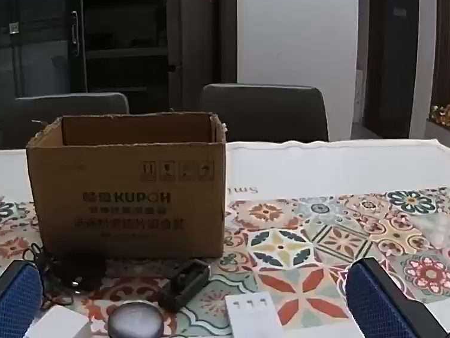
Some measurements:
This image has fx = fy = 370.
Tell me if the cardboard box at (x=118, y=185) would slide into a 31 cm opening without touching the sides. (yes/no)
Yes

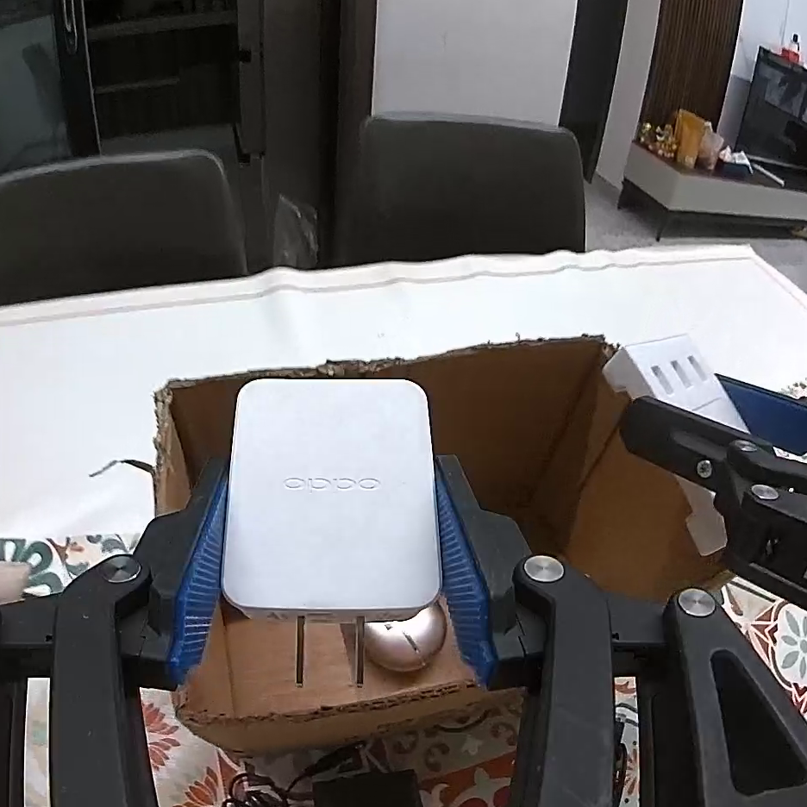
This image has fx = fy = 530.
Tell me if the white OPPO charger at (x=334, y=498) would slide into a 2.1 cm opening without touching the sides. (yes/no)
No

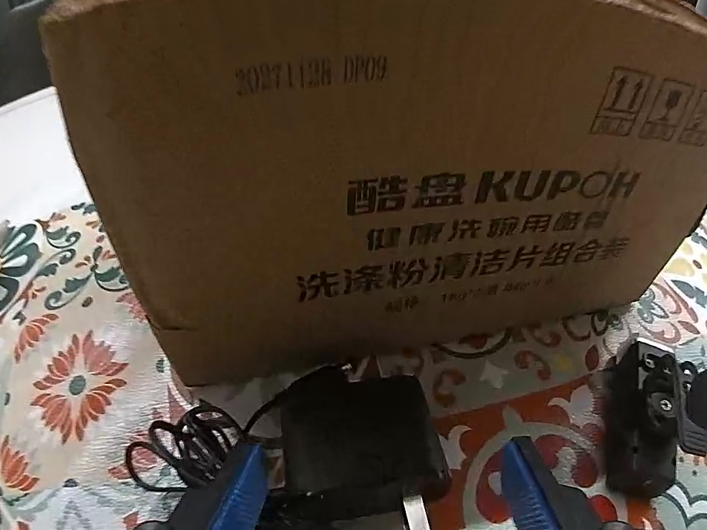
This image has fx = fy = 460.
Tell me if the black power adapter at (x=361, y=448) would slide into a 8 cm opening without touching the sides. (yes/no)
Yes

